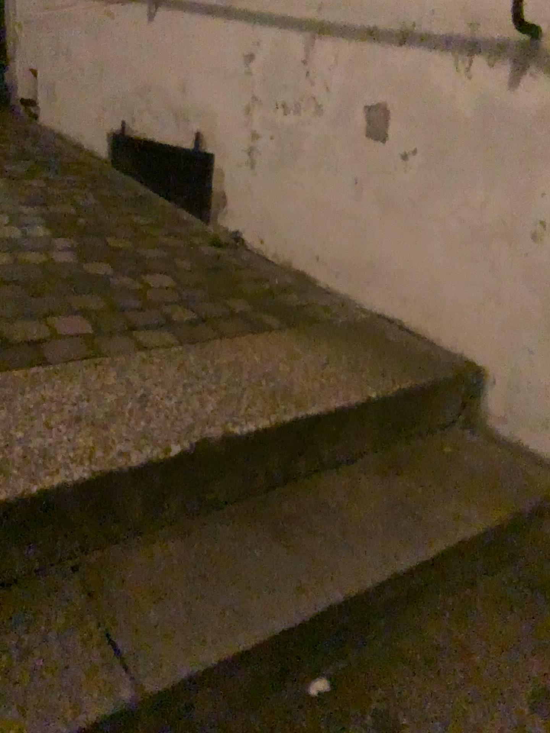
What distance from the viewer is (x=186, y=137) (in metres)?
2.32

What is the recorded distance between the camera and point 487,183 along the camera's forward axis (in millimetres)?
1401

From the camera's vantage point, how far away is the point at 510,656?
112cm

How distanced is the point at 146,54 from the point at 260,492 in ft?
6.56

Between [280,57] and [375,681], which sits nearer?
[375,681]

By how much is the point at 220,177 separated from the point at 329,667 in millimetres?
1711

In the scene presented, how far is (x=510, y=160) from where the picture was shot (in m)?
1.35

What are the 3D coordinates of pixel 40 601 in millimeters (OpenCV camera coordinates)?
(-351, 365, 898)

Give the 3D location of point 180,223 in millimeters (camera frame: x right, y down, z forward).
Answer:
(-348, -503, 2225)

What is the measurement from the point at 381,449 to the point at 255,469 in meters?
0.37

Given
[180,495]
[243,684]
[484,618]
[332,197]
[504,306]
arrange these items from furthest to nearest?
1. [332,197]
2. [504,306]
3. [484,618]
4. [180,495]
5. [243,684]

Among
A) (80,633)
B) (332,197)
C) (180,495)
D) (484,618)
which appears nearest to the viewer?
(80,633)

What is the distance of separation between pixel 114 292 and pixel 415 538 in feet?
3.16

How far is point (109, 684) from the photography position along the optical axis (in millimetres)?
793

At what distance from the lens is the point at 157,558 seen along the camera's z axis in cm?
101

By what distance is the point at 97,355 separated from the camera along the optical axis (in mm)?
1274

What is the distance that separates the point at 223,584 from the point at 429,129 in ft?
3.85

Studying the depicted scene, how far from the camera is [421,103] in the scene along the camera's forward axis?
4.92ft

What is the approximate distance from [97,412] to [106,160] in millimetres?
2106

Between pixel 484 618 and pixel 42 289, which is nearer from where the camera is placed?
pixel 484 618

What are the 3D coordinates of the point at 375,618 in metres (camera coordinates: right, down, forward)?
(0.19, 0.49, 1.12)

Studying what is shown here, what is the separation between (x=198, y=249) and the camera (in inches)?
79.1

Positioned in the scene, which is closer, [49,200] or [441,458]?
[441,458]
